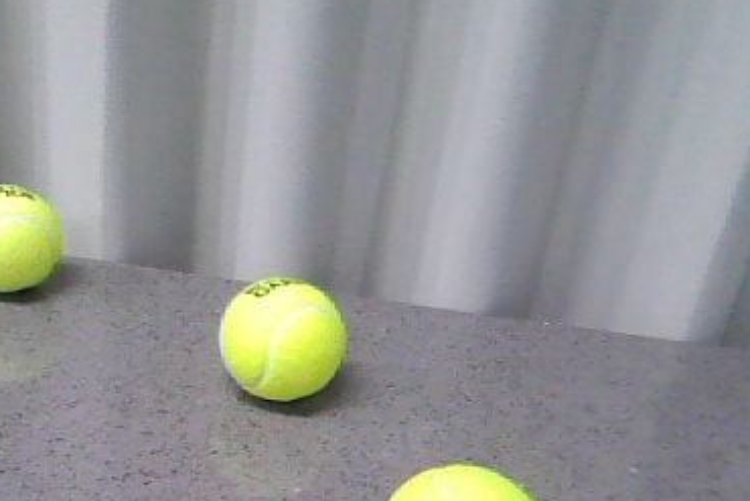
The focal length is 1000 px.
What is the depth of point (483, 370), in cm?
59.8
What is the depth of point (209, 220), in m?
0.69
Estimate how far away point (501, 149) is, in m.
0.62
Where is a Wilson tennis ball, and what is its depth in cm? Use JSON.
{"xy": [5, 232], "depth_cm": 59.9}
